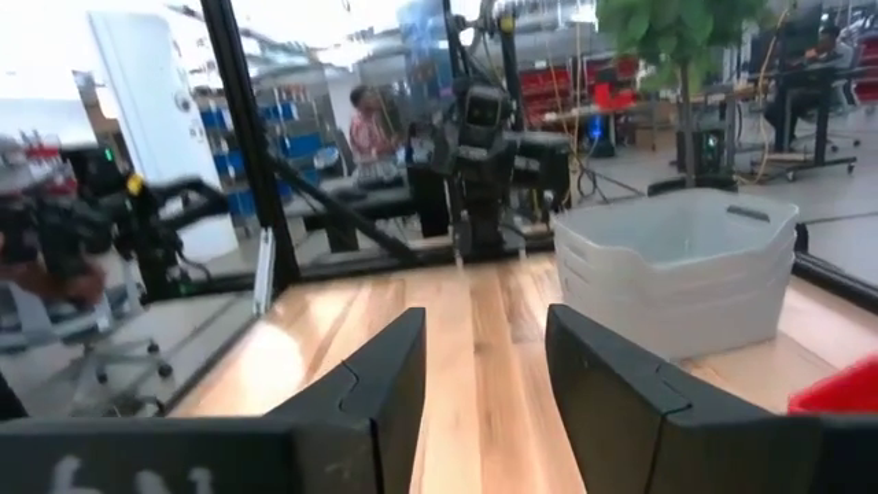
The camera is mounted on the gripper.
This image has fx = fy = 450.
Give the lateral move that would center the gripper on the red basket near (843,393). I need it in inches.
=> 8.3 inches right
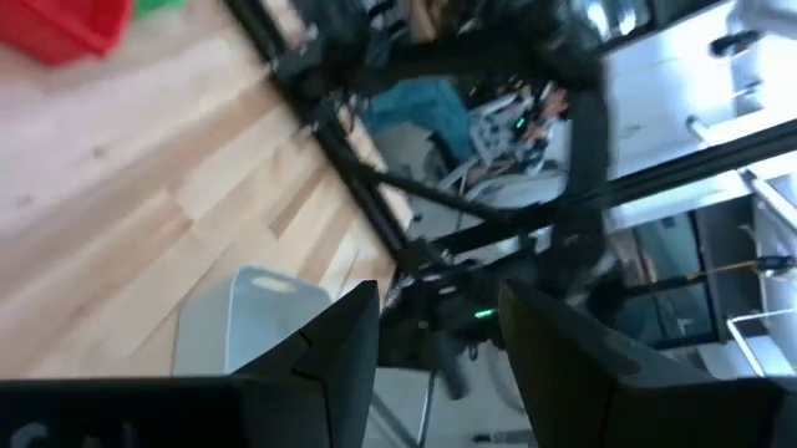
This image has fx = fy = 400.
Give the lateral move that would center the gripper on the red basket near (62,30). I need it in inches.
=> 10.7 inches left
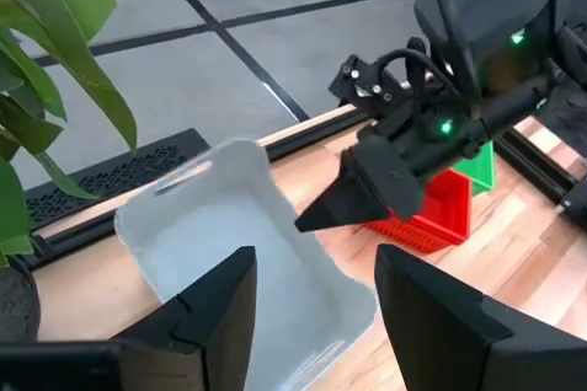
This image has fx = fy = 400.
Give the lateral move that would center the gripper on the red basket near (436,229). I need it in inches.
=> 7.2 inches right
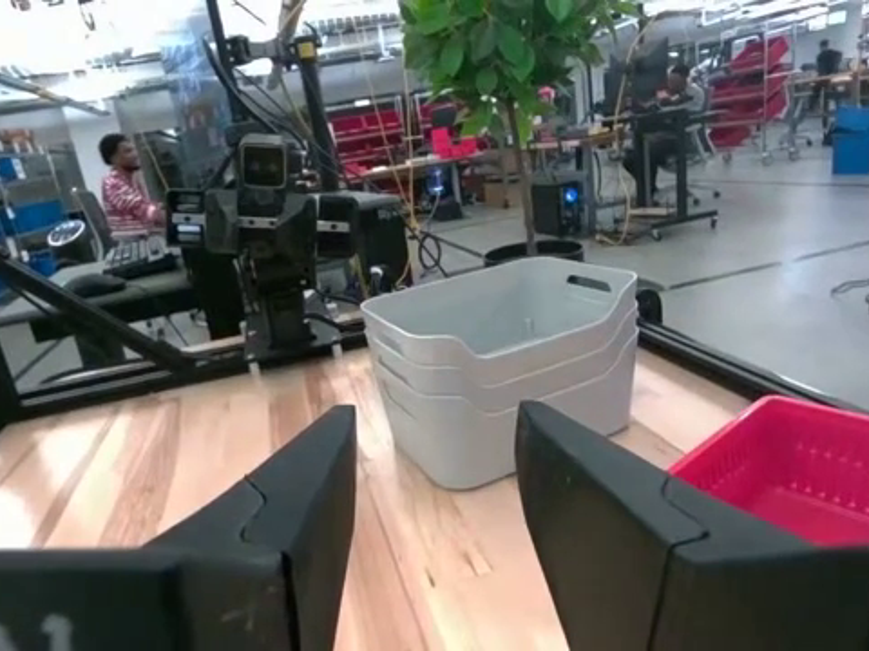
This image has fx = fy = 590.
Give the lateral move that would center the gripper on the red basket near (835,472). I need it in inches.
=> 9.8 inches right
